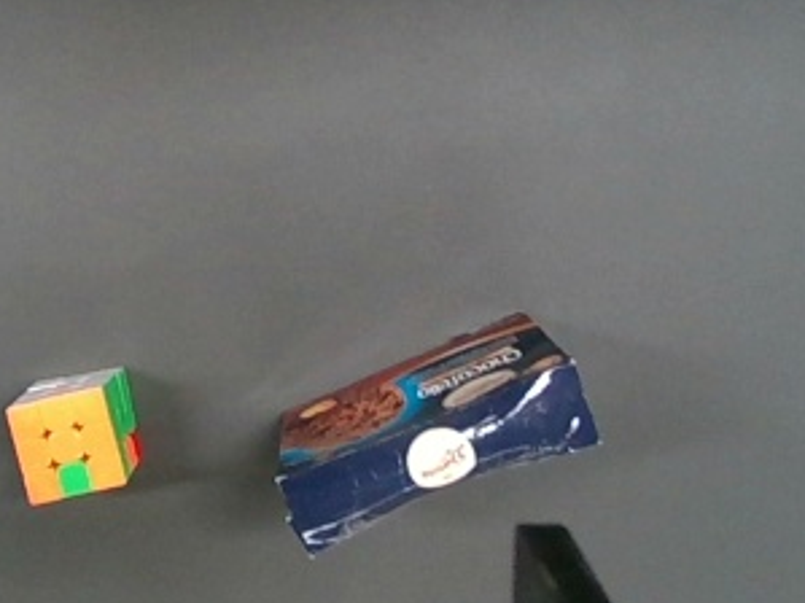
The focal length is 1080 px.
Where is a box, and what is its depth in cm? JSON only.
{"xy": [494, 399], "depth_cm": 52.0}
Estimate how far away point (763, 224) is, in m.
0.624
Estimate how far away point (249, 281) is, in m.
0.633
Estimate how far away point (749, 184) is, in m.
0.623
